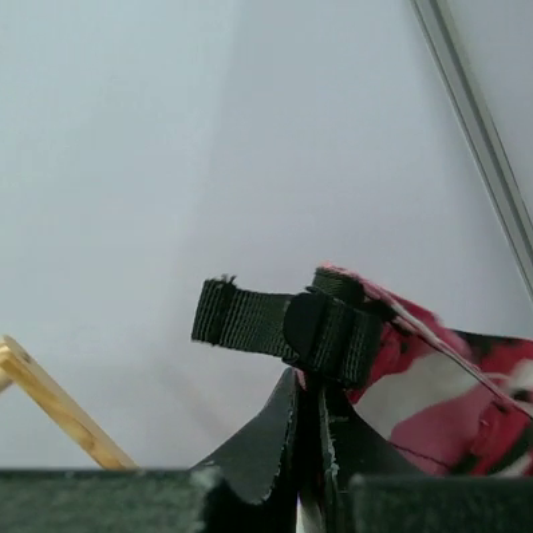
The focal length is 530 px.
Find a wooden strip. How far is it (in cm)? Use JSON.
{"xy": [4, 351], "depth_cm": 47.0}
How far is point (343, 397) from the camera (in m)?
0.12
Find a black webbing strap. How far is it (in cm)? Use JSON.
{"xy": [318, 331], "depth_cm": 11.4}
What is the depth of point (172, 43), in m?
0.61
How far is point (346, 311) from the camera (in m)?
0.12
